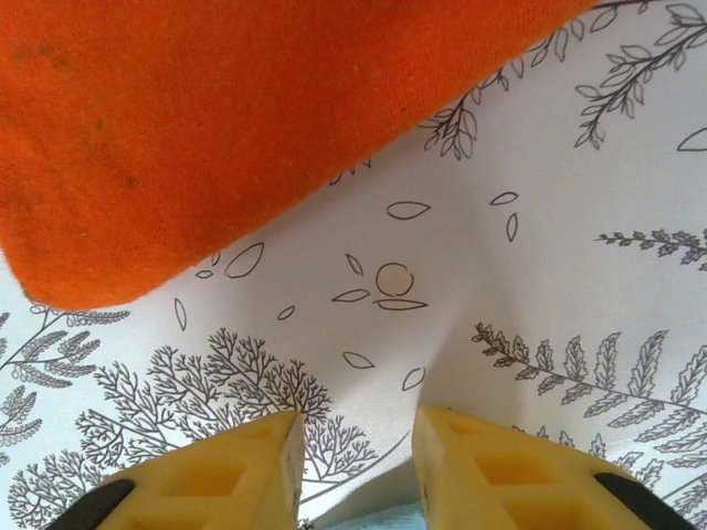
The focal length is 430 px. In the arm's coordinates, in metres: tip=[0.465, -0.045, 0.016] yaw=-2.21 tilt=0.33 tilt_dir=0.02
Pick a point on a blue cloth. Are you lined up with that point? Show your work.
Blue cloth: pixel (411, 512)
Where the gripper would land: (363, 424)
Offset right in the image ≈ 0.011 m
Offset up in the image ≈ -0.019 m
Image right, in the arm's axes = (cos(yaw), sin(yaw)) = (cos(-2.21), sin(-2.21)) = (-0.597, -0.803)
Image up, in the arm's axes = (-sin(yaw), cos(yaw)) = (0.803, -0.597)
Move = offset right × image right + offset up × image up = 0.011 × (-0.597, -0.803) + (-0.019) × (0.803, -0.597) = (-0.022, 0.003) m
New position = tip + move = (0.465, -0.045) + (-0.022, 0.003) = (0.443, -0.042) m
Length of the move = √((-0.022)² + 0.003²) = 0.022 m
Lined up (within 0.02 m)? 0.022 ≥ 0.02, so no
